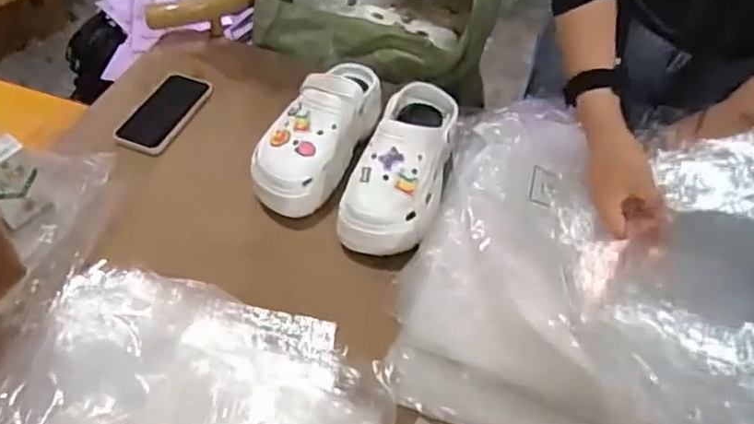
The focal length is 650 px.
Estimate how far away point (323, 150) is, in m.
0.806
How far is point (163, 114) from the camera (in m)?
0.959
